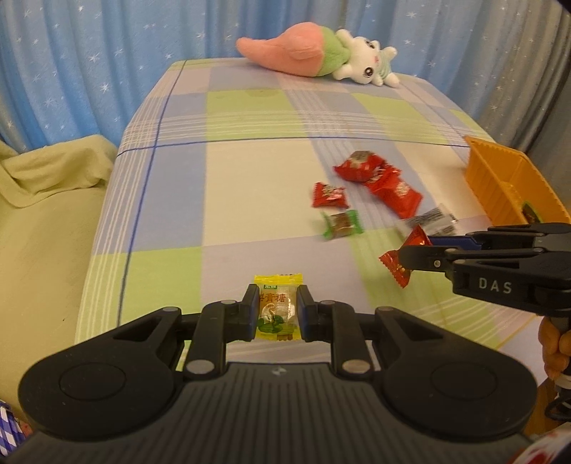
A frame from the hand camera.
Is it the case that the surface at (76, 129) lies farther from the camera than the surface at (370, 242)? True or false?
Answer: True
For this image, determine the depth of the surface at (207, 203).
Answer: 11.2 in
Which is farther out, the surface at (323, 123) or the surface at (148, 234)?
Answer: The surface at (323, 123)
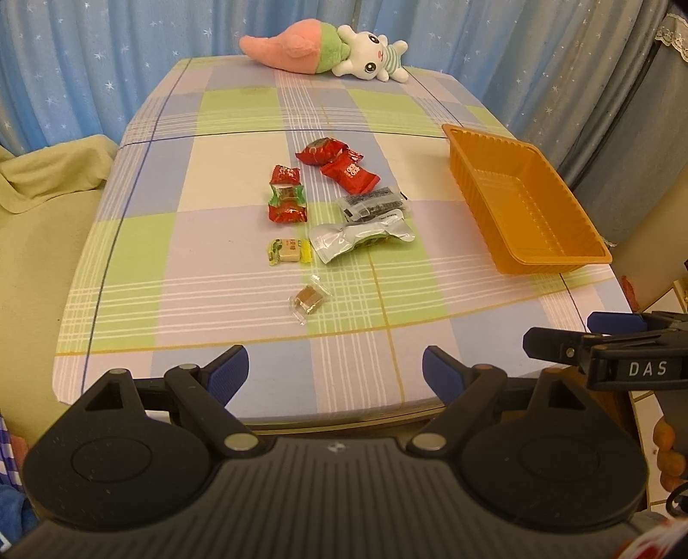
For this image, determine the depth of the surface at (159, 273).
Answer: 12.0 in
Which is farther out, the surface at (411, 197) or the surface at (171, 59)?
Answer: The surface at (171, 59)
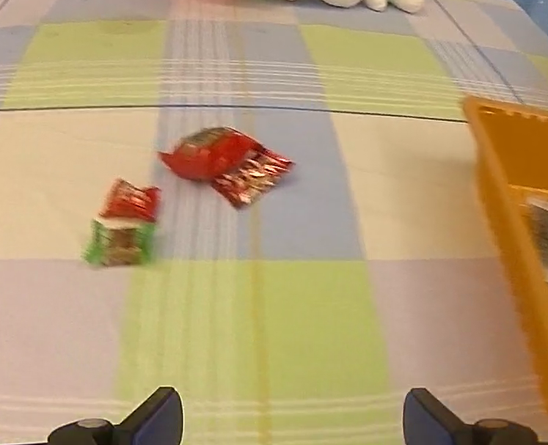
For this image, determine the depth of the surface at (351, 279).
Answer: 13.6 in
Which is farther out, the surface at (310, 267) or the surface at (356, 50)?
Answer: The surface at (356, 50)
